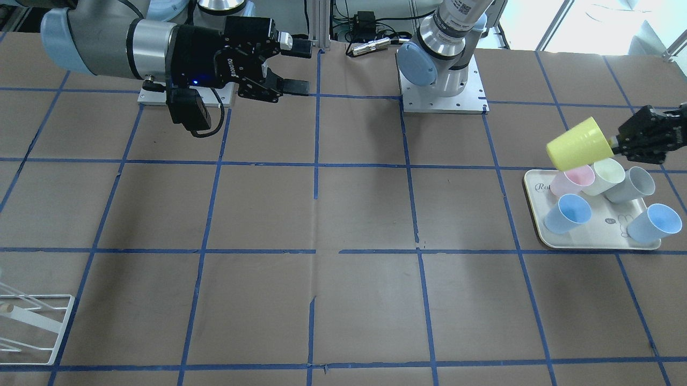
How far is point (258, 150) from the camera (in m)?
0.985
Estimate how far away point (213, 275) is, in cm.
81.1
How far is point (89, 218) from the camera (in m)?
0.865
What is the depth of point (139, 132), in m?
0.993
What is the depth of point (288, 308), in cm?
78.4
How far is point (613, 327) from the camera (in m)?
0.797
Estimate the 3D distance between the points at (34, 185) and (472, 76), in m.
1.213
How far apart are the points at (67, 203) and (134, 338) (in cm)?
38.0
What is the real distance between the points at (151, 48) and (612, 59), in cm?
137.5
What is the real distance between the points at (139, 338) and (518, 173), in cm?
96.0
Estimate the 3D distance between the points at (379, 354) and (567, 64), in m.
1.095
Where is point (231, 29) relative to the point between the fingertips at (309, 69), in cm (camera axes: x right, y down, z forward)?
-8.3, -2.2, -7.6
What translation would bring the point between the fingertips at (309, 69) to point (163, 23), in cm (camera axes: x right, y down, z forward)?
-17.7, -4.3, -4.4
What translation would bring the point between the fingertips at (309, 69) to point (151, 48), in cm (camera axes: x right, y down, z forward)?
-18.7, -0.8, -5.3
